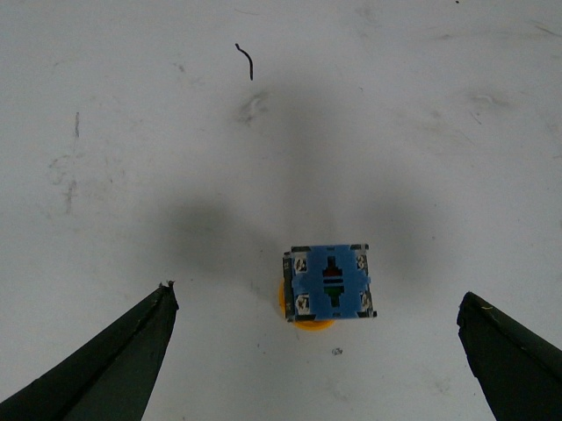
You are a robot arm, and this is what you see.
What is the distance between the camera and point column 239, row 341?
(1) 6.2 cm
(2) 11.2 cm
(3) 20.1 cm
3

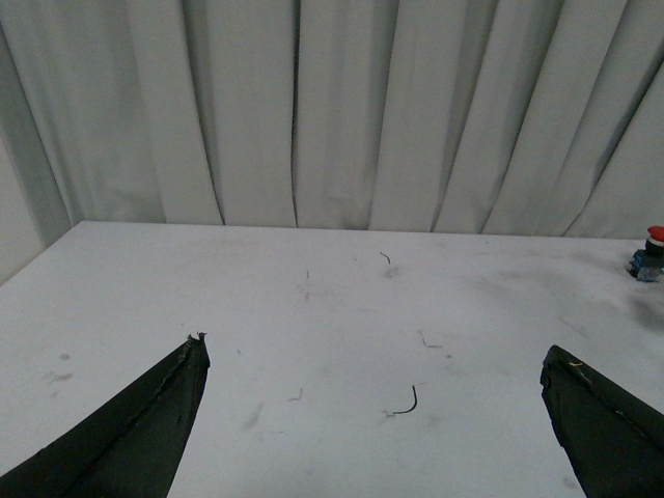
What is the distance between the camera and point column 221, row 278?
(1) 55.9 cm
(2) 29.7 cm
1

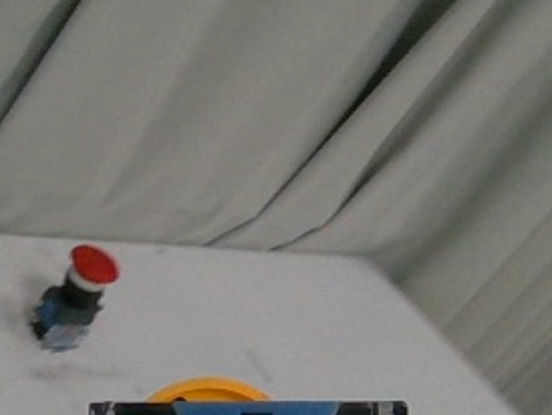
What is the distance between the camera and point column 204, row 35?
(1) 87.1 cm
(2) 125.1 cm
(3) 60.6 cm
3

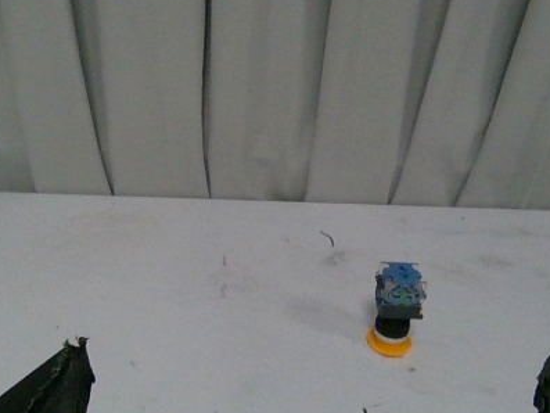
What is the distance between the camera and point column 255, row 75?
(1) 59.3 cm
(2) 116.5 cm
1

